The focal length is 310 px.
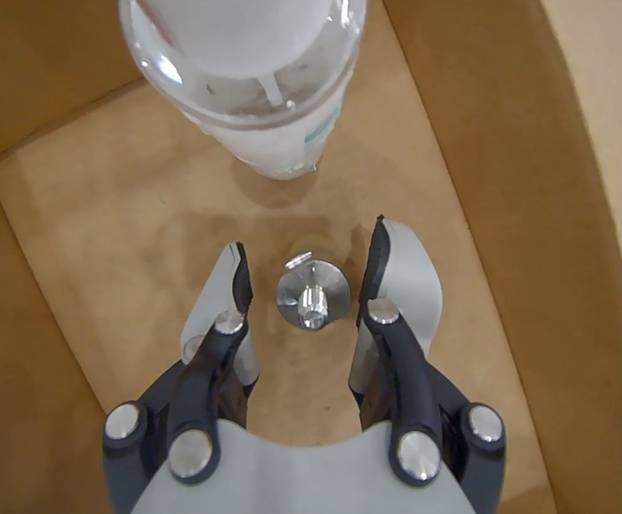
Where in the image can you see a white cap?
(240, 47)

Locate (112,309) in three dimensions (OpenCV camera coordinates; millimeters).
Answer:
(-96, 25, 148)

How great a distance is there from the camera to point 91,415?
14.8cm

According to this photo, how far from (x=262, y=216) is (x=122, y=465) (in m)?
0.102

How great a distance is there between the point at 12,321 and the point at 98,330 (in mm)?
34

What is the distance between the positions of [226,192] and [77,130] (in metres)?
0.074

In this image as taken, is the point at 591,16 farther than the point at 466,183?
No

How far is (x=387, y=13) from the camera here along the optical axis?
0.421 feet

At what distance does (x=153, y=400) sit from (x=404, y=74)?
0.156 m

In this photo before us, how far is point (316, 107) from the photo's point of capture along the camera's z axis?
54mm

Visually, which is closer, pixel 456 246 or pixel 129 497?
pixel 129 497

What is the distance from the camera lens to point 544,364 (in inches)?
5.09

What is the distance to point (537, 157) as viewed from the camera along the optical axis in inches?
3.56

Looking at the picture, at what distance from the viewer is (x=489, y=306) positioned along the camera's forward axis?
0.487 ft

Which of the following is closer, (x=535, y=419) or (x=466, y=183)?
(x=466, y=183)

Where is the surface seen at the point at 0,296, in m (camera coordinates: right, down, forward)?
(-0.133, 0.017, 0.127)

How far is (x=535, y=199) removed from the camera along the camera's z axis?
0.099m

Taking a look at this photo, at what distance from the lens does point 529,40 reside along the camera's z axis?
0.075m
